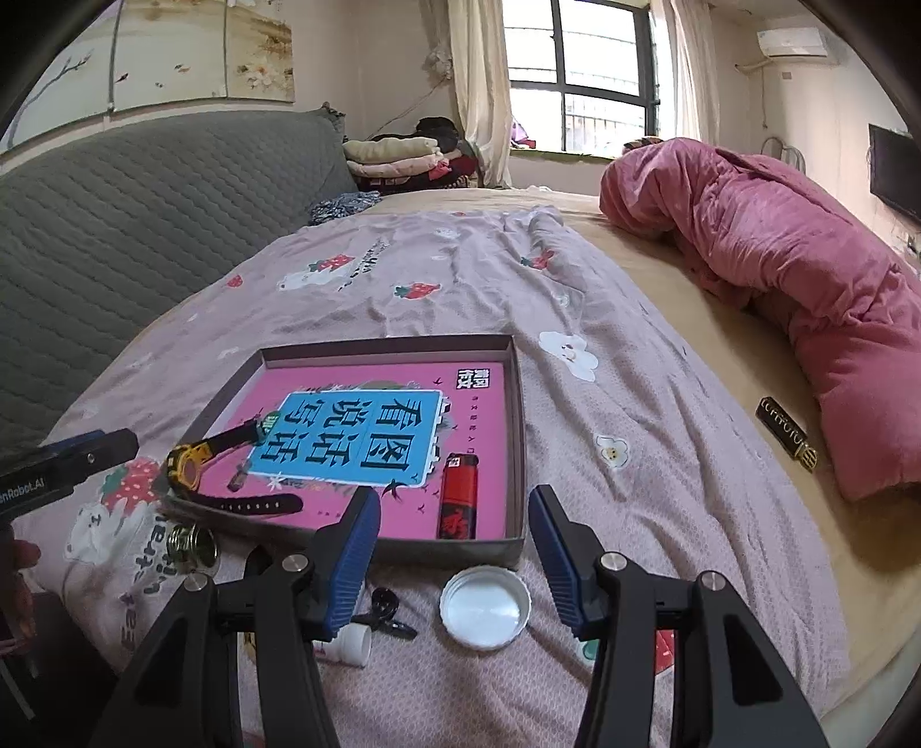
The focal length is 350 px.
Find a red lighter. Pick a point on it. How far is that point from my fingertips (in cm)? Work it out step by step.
Where the fingertips would meet: pixel (462, 491), depth ≈ 12.9 cm
Red lighter: pixel (459, 497), depth ≈ 21.3 cm
Ahead = object depth - fingertip depth = 21.3 - 12.9 = 8.4 cm
Right of the fingertips ≈ -0.1 cm
Down from the fingertips ≈ 2.8 cm
Distance = √(ahead² + right² + down²) = √(8.4² + (-0.1)² + 2.8²) = 8.9 cm
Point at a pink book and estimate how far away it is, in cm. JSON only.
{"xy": [357, 426], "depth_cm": 28.6}
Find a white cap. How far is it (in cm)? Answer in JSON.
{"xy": [485, 599], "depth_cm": 17.1}
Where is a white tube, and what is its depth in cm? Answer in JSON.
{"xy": [351, 644], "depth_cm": 14.1}
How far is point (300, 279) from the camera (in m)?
0.586
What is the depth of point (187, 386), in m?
0.347
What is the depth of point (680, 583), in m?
0.065
